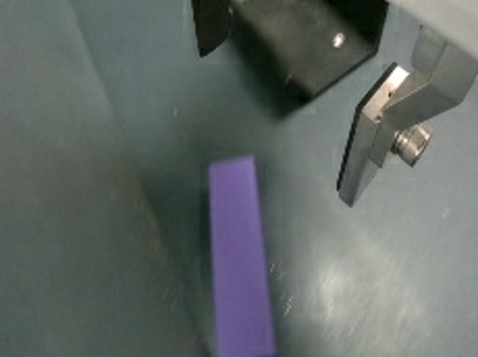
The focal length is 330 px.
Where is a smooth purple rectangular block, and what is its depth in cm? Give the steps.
Pixel: (242, 306)
Edges: (212, 264), (264, 262)
Size in pixels = √((264 - 212)² + (264 - 262)²) = 52 px
Actual size ≈ 3.1 cm
Distance = focal length × actual size / size in pixels = 330 × 3.1 / 52 = 19.7 cm
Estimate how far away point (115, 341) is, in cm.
15.5
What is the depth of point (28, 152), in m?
0.192
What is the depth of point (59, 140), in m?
0.213
